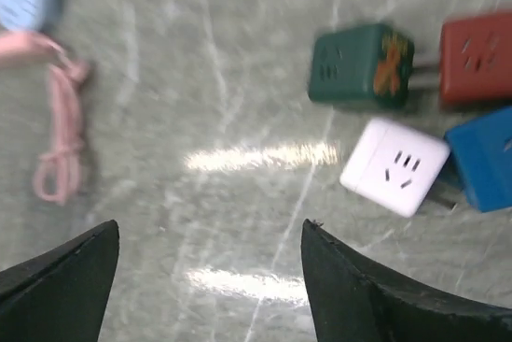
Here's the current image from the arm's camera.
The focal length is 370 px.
Query: Say the depth of the white cube outlet. Round it. Tell me briefly.
Result: Estimated at 10 inches.
Query: How far should the jaws open to grab the white cube outlet? Round it. Tell me briefly.
Result: Roughly 2 inches.
Query: Need depth of the red block from the camera. Round it. Tell me briefly.
Result: Looks like 9 inches.
